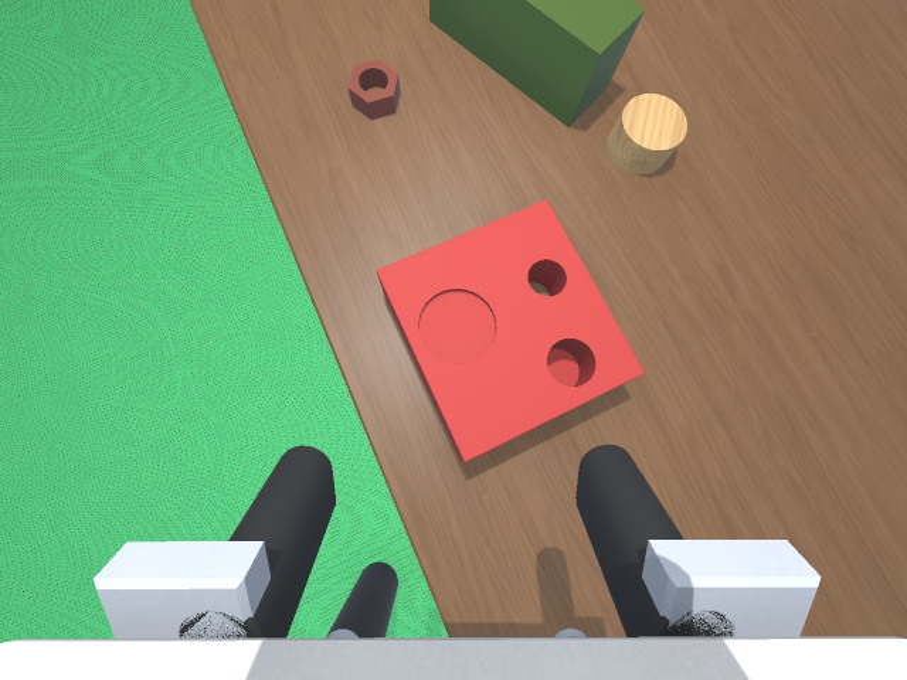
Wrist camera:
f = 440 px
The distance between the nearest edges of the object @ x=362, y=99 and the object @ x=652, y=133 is 6.1 inches.
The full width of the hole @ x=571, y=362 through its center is 1.1 inches.
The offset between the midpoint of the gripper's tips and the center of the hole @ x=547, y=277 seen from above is 4.7 inches.
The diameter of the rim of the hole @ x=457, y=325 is 1.7 inches.
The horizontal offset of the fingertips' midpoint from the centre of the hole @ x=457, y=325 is 2.9 inches.
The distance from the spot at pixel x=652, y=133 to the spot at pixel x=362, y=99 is 7.8 inches.
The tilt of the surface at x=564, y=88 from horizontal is 90°.
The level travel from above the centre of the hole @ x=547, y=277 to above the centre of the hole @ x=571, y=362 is 2.0 inches.
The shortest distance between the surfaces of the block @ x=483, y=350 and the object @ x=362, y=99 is 4.8 inches.
